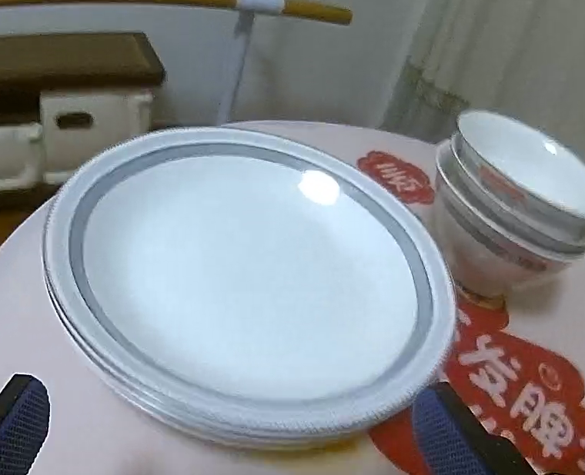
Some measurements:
**Question:** is the camera less than 0.2 metres away from the surface at <456, 184>
(Y/N)
**Answer:** N

**Question:** Would you say the surface at <456, 30> is behind the surface at <469, 200>, depth-wise, from the camera's view? (Y/N)
**Answer:** Y

**Question:** Range to the surface at <483, 20> in m?
**Answer:** 1.57

**Question:** Which of the surface at <345, 117> and the surface at <467, 102> is the camera farther from?
**Answer:** surface at <345, 117>

